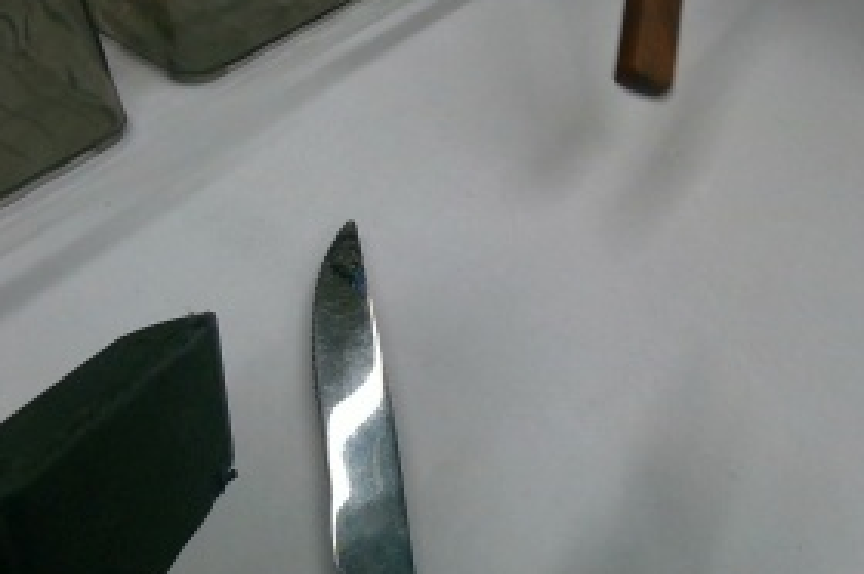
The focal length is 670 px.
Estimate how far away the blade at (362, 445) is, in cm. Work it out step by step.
True span: about 1.3 cm
Opposite edges: (329, 450), (394, 441)
Span in the image = sqrt((394 - 329)^2 + (450 - 441)^2) = 66 px
Distance from the camera = focal length * true span / span in the image = 670 * 1.3 / 66 = 13.2 cm
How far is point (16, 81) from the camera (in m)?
0.159
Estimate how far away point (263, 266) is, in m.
0.169
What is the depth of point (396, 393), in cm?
15.0
